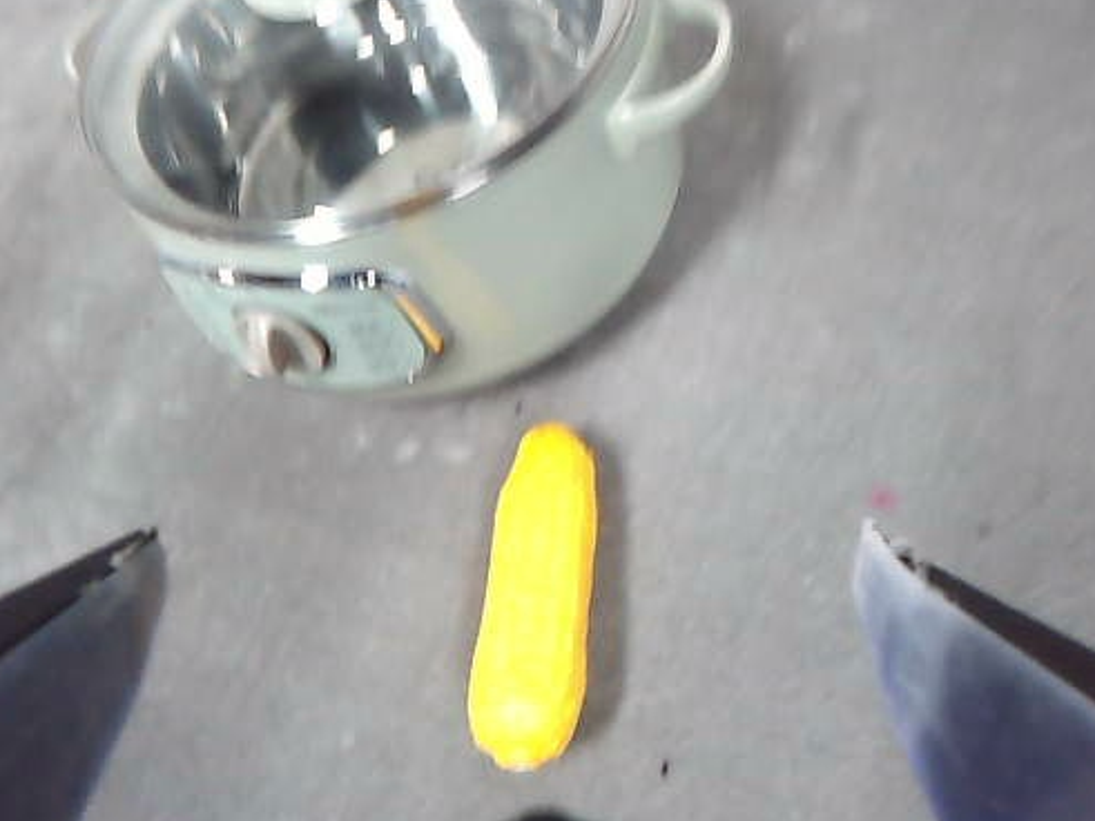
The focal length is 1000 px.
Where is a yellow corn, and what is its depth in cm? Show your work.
Location: (527, 668)
Edges: (517, 767), (560, 424)
Apparent size = sqrt((560 - 517)^2 + (767 - 424)^2) = 346 px
Actual size: about 13.2 cm
Depth = focal length * actual size / apparent size = 1000 * 13.2 / 346 = 38.2 cm
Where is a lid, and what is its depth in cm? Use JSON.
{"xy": [288, 3], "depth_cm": 38.6}
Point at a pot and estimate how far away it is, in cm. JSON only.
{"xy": [378, 108], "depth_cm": 51.2}
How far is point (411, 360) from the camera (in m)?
0.399
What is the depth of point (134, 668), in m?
0.099
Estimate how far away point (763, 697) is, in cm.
8.9
